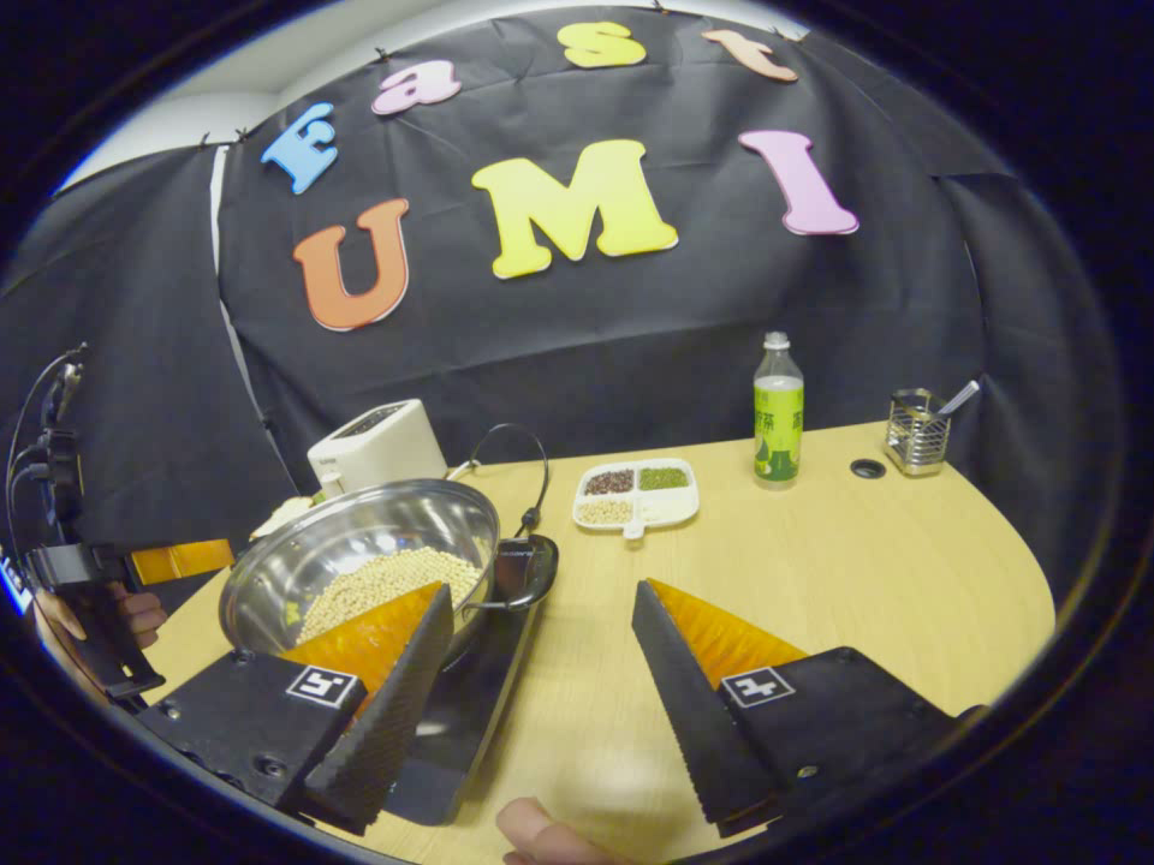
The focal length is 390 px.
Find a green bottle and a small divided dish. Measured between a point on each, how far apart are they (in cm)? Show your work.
Green bottle: at (780, 380), depth: about 37.0 cm
Small divided dish: at (641, 506), depth: about 45.5 cm
Gap across the image: about 22.5 cm
Depth gap = 45.5 - 37.0 = 8.5 cm
Total distance = sqrt(gap across the image^2 + depth gap^2) = sqrt(22.5^2 + 8.5^2) = 24.1 cm
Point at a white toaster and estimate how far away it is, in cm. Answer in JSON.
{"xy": [379, 448], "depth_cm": 48.6}
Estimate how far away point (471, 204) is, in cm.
62.8
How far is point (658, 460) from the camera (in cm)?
54.0
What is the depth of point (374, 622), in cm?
10.6
